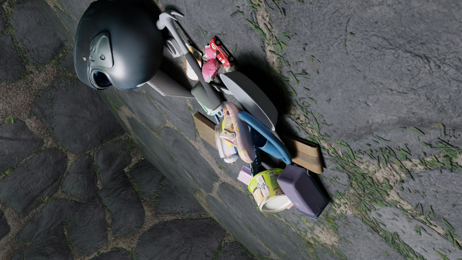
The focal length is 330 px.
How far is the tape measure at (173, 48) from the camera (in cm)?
108.6
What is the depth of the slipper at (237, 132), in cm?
96.1
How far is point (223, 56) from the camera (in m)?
0.86
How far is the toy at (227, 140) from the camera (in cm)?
105.0
